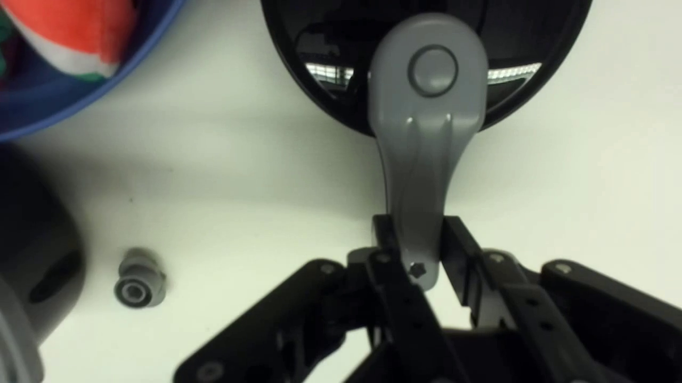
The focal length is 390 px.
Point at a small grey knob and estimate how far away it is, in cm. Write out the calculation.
Position in the image: (139, 279)
Edges: (136, 308), (148, 251)
Size in the image = √((148 − 136)² + (308 − 251)²) = 58 px
Real size ≈ 2.8 cm
Distance = focal length × real size / size in the image = 390 × 2.8 / 58 = 18.8 cm
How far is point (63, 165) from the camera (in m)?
0.184
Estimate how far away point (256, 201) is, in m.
0.195
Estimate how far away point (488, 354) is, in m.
0.089
